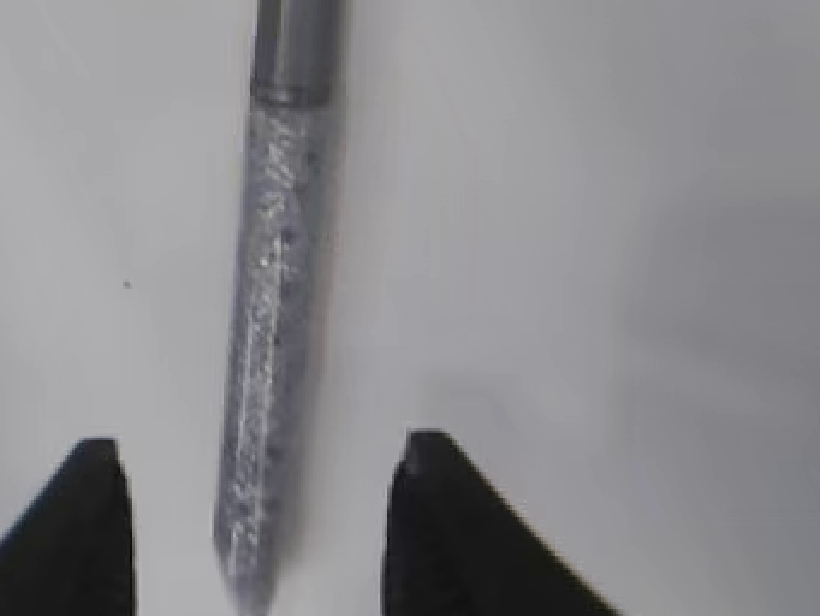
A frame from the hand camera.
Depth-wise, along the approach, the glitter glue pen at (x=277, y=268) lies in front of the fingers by 7.9 cm.
